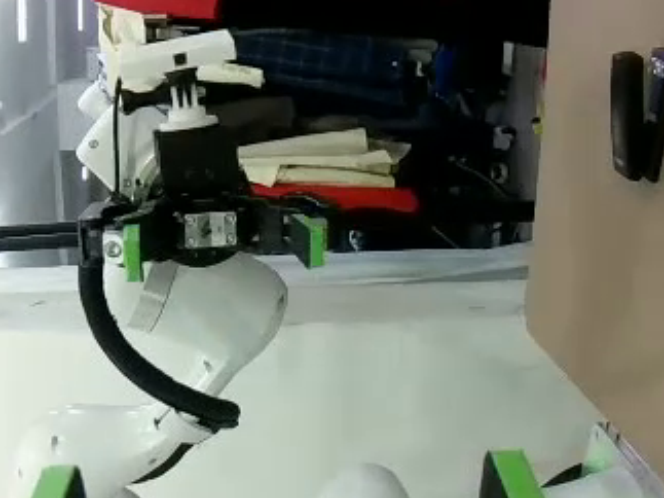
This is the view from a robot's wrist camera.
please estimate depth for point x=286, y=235 0.44 m
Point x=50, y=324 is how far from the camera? 1.71 m
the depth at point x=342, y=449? 2.04 m
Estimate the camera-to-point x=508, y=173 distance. 2.88 m
